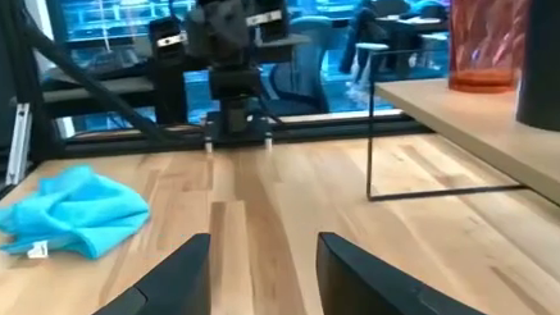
Relative to the end effector, the teal cloth near [83, 211] falls on the left.
From the viewpoint of this photo, the teal cloth near [83, 211] is 49 cm away.
